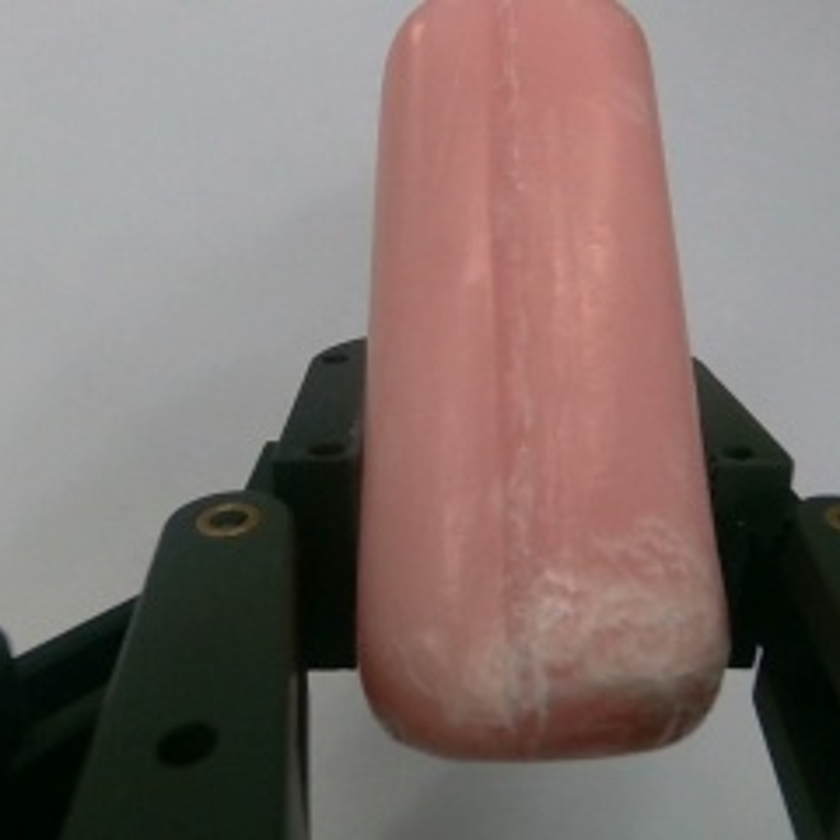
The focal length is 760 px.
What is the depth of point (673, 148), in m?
0.226
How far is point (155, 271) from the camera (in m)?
0.201
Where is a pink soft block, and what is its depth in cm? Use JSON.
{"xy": [547, 645], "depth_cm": 6.9}
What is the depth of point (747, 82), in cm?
24.0
